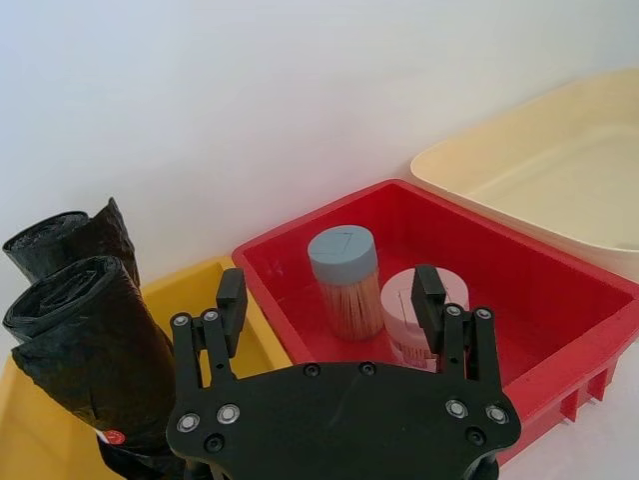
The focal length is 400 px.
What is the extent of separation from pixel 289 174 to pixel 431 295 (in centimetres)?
24.0

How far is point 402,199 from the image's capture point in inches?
15.03

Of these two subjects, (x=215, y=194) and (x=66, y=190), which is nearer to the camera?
(x=66, y=190)

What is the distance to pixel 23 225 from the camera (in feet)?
0.951

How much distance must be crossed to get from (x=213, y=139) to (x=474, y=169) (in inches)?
11.48

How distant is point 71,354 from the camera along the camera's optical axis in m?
0.159

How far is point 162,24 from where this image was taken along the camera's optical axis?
280mm

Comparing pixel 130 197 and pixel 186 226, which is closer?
pixel 130 197

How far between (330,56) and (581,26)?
1.100ft

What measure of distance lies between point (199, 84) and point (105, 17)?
7.2 cm

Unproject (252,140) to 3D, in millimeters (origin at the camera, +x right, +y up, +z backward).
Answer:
(-59, 90, -342)

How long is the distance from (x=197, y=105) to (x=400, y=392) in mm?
281

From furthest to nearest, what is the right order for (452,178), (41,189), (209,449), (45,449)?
(452,178), (41,189), (45,449), (209,449)

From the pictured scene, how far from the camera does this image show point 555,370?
0.639 ft

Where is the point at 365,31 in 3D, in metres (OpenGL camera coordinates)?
(0.041, 0.190, -0.348)

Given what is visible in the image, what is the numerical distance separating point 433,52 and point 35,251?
0.373 metres

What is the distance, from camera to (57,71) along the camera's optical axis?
26.5 cm

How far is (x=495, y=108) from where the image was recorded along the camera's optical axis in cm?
45.1

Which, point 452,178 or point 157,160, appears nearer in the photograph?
point 157,160

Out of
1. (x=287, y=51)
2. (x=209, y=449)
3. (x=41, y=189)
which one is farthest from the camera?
(x=287, y=51)

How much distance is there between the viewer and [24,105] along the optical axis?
0.867ft

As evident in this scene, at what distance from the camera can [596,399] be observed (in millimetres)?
241

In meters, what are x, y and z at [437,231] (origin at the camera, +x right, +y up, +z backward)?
(0.105, 0.012, -0.350)
